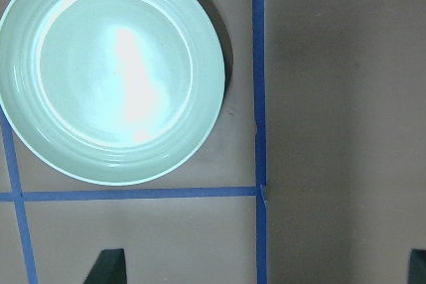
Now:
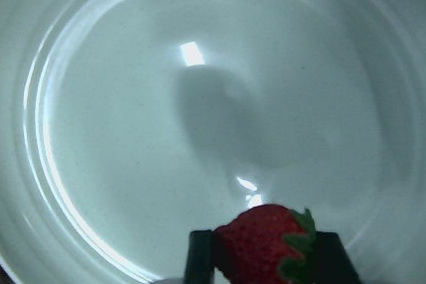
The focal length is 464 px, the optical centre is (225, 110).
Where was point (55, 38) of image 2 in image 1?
[56, 0]
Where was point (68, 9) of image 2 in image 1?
out of view
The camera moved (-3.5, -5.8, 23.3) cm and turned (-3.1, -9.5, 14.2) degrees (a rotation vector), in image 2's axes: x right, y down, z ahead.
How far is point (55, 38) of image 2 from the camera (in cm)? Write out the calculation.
Match in image 1: (56, 0)
Lens distortion: small
Without the rotation = (56, 0) rotated by (3.1, 9.5, -14.2) degrees = (113, 14)
Shift in x = 113 - 55 = 58 px
Pixels from centre = 113 - 225 = -112 px
Depth = (focal length · move right - pixels from centre · move ahead) / shift = (464 · (-3.5) - (-112) · 23.3) / 58 = (-1624 - (-2609.6)) / 58 = 985.6 / 58 = 17.0 cm
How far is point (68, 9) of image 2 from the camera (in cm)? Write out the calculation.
Match in image 1: out of view, so can't triangulate
Depth by eye ≈ 16.7 cm
